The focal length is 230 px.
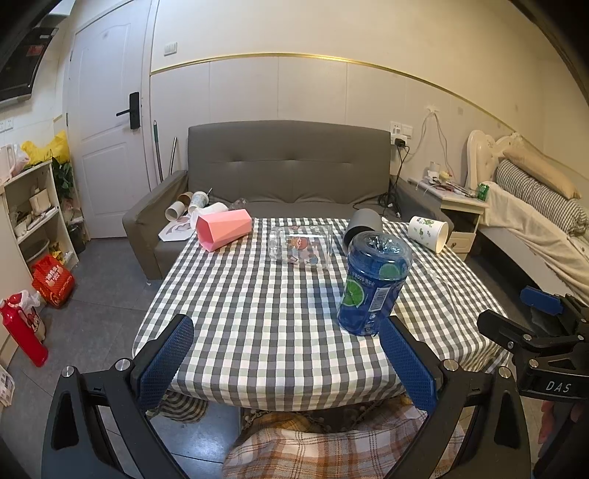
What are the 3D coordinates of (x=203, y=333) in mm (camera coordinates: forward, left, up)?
(247, 99, -97)

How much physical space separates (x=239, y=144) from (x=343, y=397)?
120.2 cm

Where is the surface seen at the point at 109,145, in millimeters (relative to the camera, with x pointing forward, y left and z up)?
(1084, 1224, 742)

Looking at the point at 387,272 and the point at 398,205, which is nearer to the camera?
the point at 387,272

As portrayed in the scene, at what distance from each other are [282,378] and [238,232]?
0.929ft

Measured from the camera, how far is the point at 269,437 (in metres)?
0.242

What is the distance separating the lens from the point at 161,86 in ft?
3.076

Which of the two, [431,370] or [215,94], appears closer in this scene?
[431,370]

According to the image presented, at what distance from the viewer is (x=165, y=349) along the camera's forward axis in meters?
0.077

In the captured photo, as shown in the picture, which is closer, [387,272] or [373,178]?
[387,272]

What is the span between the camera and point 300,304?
11.71 inches

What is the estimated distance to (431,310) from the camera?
11.01 inches

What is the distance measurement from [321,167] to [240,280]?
39.07 inches

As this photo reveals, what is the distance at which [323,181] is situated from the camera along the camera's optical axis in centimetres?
118.0

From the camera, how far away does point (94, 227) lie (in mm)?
1395

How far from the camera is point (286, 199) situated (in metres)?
1.214

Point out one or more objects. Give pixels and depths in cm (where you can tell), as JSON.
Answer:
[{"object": "clear glass cup", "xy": [300, 245]}, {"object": "checked table", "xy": [265, 313], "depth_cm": 28.1}, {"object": "blue plastic cup", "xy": [374, 284], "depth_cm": 20.9}, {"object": "grey sofa", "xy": [287, 166], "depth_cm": 114.9}, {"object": "pink faceted cup", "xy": [223, 228], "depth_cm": 38.9}]

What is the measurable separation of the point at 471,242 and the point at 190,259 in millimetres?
1659
